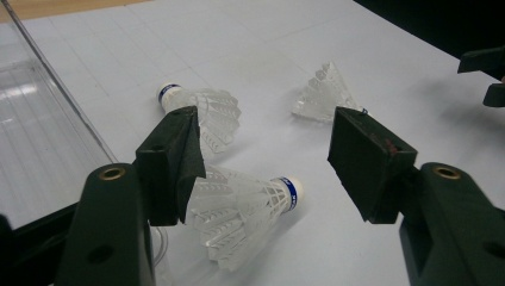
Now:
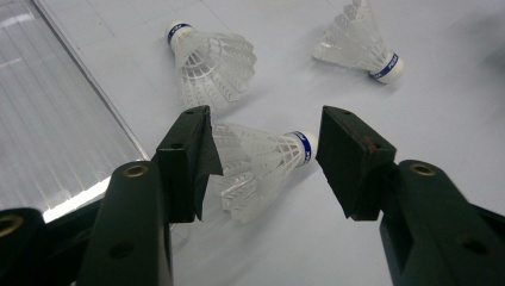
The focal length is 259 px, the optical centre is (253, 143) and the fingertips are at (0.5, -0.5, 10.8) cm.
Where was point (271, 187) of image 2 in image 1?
[259, 228]
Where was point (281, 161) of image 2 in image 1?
[268, 202]
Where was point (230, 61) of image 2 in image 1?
[216, 116]
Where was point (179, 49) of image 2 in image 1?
[169, 105]
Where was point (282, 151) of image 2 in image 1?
[269, 193]
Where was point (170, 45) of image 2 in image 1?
[161, 103]
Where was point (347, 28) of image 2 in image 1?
[319, 87]
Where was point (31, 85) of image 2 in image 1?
[21, 142]
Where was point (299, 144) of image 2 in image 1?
[285, 189]
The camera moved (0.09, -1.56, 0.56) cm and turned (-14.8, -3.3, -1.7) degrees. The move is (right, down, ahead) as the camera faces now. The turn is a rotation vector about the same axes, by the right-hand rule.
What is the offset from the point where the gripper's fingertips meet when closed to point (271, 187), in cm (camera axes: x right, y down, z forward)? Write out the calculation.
In image 1: (259, 228)
Lens distortion: small
Without the rotation = (259, 228) rotated by (14.8, 3.3, 1.7) degrees = (272, 159)
Shift in y = 159 - 187 = -28 px
Pixels from centre = 159 - 143 = 16 px
Depth = (focal length × move down - pixels from centre × move ahead) / shift = (259 × (-1.56) - 16 × 0.56) / (-28) = (-404.04 - 8.96) / (-28) = -413 / (-28) = 14.8 cm
Right of the camera = (x - centre x) × depth / focal length = (271 - 253) × 14.8 / 259 = 1.0 cm
Down from the camera = (y - centre y) × depth / focal length = (187 - 143) × 14.8 / 259 = 2.5 cm
From the fingertips = (right, down, depth) - fingertips = (1.0, 2.5, 14.8) - (0.5, -0.5, 10.8) = (0.5, 3.0, 4.0) cm
Between the fingers? no
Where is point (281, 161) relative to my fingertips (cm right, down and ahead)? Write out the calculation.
In image 1: (268, 202)
Lens distortion: small
Without the rotation = (268, 202) rotated by (14.8, 3.3, 1.7) degrees = (282, 135)
Shift in y = 135 - 161 = -26 px
Pixels from centre = 135 - 143 = -8 px
Depth = (focal length × move down - pixels from centre × move ahead) / shift = (259 × (-1.56) - (-8) × 0.56) / (-26) = (-404.04 - (-4.48)) / (-26) = -399.56 / (-26) = 15.4 cm
Right of the camera = (x - centre x) × depth / focal length = (281 - 253) × 15.4 / 259 = 1.7 cm
Down from the camera = (y - centre y) × depth / focal length = (161 - 143) × 15.4 / 259 = 1.1 cm
From the fingertips = (right, down, depth) - fingertips = (1.7, 1.1, 15.4) - (0.5, -0.5, 10.8) = (1.2, 1.6, 4.6) cm
Between the fingers? no
